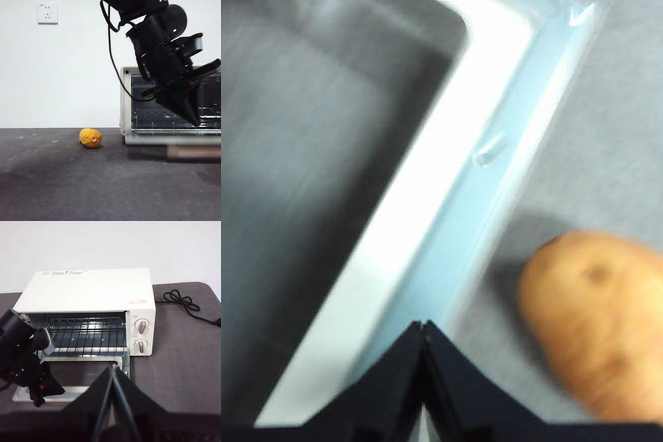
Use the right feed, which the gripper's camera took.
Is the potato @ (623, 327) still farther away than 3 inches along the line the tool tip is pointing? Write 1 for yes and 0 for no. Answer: 0
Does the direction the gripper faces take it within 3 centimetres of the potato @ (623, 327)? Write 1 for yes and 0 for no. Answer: 0
